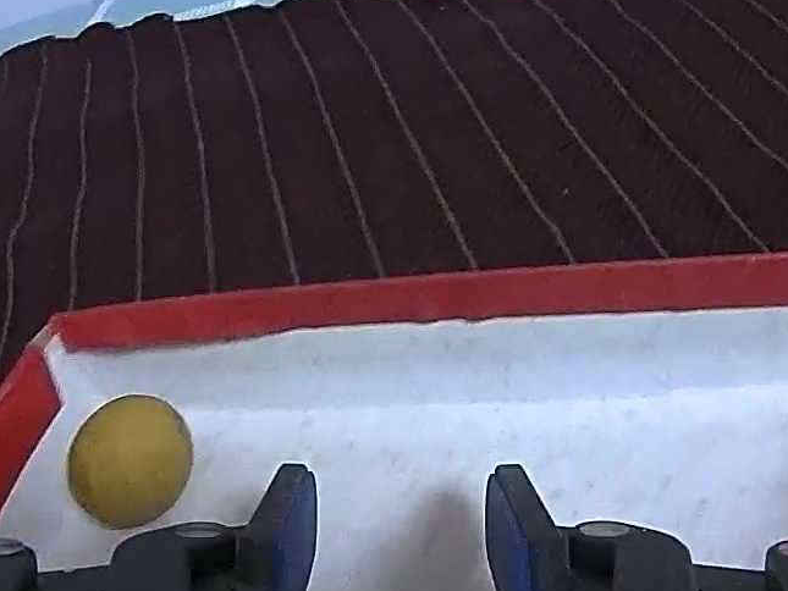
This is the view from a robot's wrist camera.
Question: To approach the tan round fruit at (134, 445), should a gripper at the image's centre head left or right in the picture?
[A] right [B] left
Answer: B

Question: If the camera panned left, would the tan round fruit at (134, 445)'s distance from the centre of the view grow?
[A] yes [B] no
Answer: B

